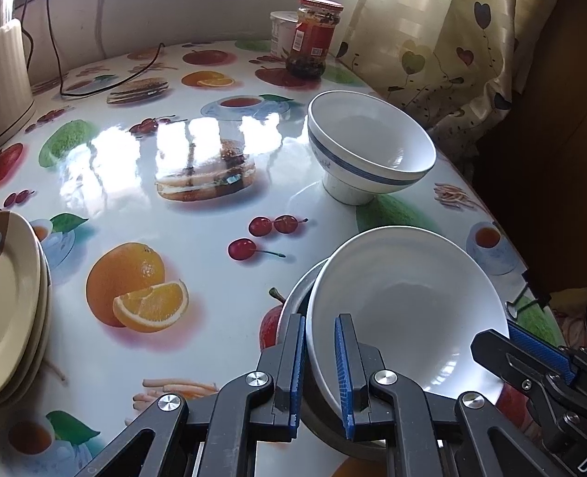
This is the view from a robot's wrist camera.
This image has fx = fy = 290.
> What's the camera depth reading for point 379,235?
About 13.6 cm.
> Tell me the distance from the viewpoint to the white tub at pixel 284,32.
About 39.7 cm.
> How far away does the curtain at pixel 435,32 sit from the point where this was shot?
About 39.6 cm.
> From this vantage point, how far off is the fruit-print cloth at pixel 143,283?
About 17.8 cm.
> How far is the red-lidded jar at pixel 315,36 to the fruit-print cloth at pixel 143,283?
About 39.7 cm.
